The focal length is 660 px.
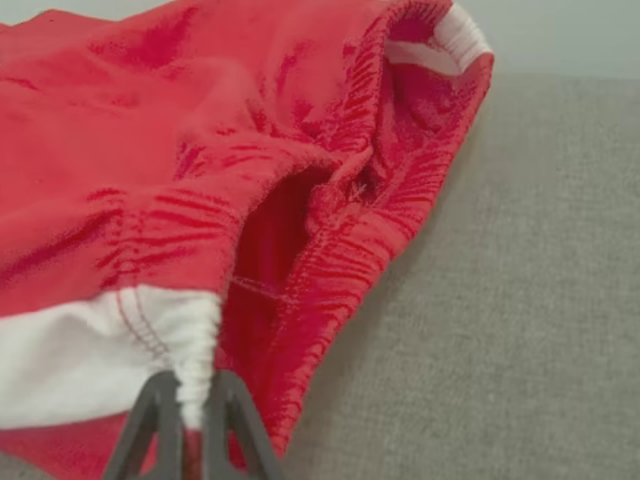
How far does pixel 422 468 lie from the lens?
0.134 meters

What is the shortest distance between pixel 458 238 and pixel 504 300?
0.026 meters

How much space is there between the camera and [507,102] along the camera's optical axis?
9.99 inches

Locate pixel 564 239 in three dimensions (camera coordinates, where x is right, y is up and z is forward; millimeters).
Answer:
(64, -1, 188)

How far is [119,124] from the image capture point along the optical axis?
227mm

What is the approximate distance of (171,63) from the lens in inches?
9.96

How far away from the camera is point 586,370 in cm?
15.3

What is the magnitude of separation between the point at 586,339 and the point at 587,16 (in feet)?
0.930

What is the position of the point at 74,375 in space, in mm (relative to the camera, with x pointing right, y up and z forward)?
(-48, -26, 120)

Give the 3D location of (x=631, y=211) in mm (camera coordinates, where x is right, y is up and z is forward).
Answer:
(84, 7, 197)

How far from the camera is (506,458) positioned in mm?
136

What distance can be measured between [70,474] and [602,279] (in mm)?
137

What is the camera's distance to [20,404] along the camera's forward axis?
0.405ft

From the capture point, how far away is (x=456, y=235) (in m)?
0.190

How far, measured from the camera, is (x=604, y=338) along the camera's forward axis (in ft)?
0.526

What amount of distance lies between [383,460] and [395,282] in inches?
2.10

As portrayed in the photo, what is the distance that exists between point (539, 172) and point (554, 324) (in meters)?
0.066
